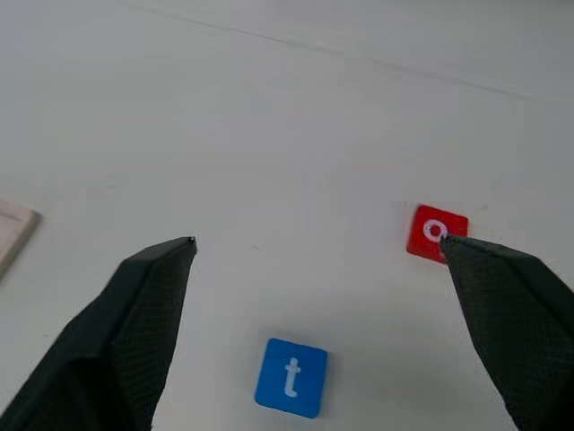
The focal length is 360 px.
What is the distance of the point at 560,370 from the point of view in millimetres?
61

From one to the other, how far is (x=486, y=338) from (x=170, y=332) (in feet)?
0.24

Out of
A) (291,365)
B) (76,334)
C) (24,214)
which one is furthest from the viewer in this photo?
(24,214)

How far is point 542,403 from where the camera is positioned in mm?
63

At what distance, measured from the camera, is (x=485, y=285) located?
0.269 feet

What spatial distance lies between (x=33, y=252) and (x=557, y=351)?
0.26 m

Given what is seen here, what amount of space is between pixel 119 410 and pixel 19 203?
24.3 cm

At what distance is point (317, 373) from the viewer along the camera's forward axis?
0.16 m

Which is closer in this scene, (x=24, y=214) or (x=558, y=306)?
(x=558, y=306)

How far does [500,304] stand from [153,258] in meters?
0.08

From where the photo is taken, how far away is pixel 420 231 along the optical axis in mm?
217

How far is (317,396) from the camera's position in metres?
0.16

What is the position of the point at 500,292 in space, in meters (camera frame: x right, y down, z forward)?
(0.047, 0.017, 0.076)

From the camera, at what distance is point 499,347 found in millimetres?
76

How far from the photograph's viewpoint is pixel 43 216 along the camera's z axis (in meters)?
0.24

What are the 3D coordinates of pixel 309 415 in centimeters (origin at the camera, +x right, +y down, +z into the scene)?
(1.2, 8.8, 15.5)

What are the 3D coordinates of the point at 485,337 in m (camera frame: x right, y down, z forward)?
(0.047, 0.028, 0.081)

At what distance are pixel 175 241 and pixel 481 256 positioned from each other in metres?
0.08

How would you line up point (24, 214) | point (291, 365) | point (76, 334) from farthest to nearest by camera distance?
point (24, 214) → point (291, 365) → point (76, 334)

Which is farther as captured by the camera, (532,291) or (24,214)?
(24,214)

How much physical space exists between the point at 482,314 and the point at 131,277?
0.08 metres

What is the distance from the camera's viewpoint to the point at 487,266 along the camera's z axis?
81mm
